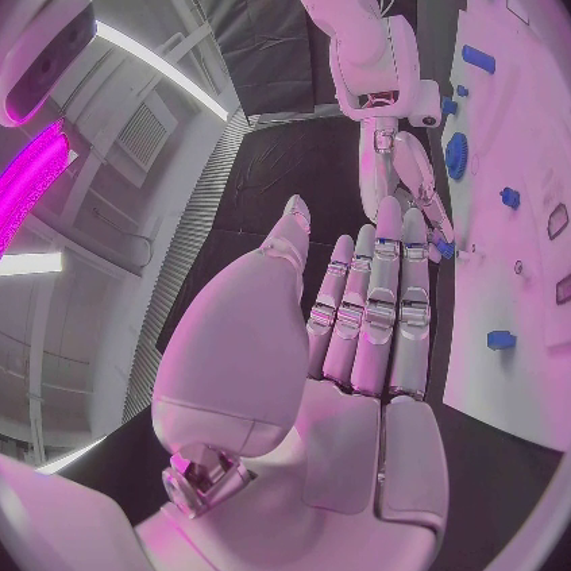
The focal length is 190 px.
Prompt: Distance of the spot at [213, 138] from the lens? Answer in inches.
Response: 65.7 inches

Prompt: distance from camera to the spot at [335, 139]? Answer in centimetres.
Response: 95.2 centimetres

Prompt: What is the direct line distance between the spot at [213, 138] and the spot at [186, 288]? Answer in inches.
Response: 56.8 inches

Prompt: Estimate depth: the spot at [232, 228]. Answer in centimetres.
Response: 111.4 centimetres

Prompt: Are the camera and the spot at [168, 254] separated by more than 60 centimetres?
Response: Yes

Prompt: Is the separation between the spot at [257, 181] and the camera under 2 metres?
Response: Yes

